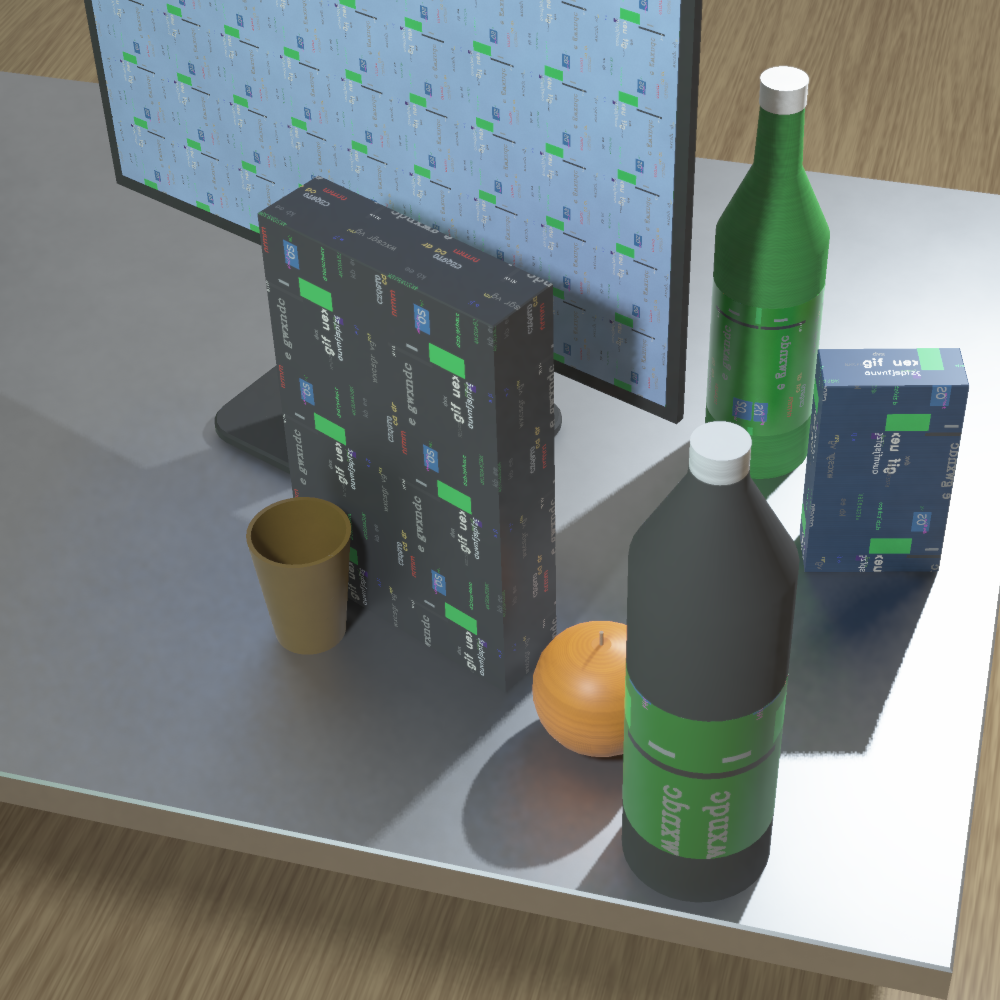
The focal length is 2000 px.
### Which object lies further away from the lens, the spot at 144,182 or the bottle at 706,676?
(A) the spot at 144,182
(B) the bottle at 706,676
(A) the spot at 144,182

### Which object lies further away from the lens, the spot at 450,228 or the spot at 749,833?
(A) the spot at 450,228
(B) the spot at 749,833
(A) the spot at 450,228

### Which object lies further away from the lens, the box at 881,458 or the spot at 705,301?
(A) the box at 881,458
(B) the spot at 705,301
(B) the spot at 705,301

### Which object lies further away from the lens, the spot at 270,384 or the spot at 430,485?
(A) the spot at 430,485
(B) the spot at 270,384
(B) the spot at 270,384

